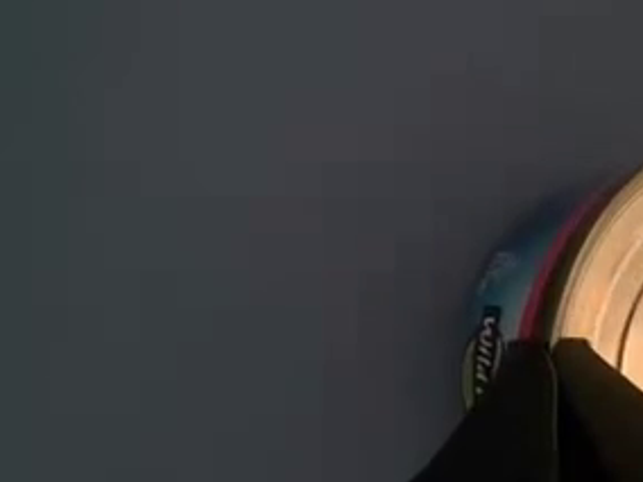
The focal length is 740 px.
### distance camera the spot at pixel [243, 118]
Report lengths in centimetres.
18.1 centimetres

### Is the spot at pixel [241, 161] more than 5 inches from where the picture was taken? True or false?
true

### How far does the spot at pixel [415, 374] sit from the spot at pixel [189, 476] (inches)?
2.2 inches

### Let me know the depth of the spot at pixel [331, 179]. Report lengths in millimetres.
176 millimetres

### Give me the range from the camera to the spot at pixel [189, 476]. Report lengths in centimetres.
17.1 centimetres

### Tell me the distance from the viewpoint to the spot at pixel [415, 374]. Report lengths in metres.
0.167 metres

